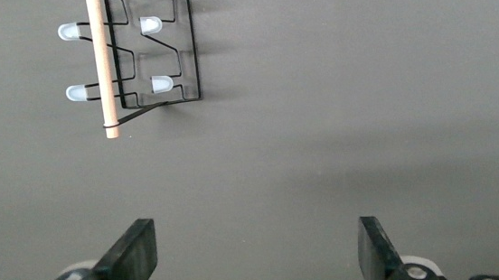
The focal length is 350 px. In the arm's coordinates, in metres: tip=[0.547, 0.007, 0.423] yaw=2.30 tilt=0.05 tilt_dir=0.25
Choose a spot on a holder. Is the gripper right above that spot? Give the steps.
Holder: pixel (97, 38)
Going straight down, the gripper lands at: (279, 112)
Offset right in the image ≈ -0.202 m
Offset up in the image ≈ 0.115 m
Image right, in the arm's axes = (cos(yaw), sin(yaw)) = (cos(2.30), sin(2.30)) = (-0.666, 0.746)
Image up, in the arm's axes = (-sin(yaw), cos(yaw)) = (-0.746, -0.666)
Move = offset right × image right + offset up × image up = -0.202 × (-0.666, 0.746) + 0.115 × (-0.746, -0.666) = (0.049, -0.227) m
Goal = tip + move = (0.547, 0.007) + (0.049, -0.227) = (0.596, -0.220) m
Distance to move = √(0.049² + (-0.227)²) = 0.232 m
Lined up (within 0.02 m)? 0.232 ≥ 0.02, so no
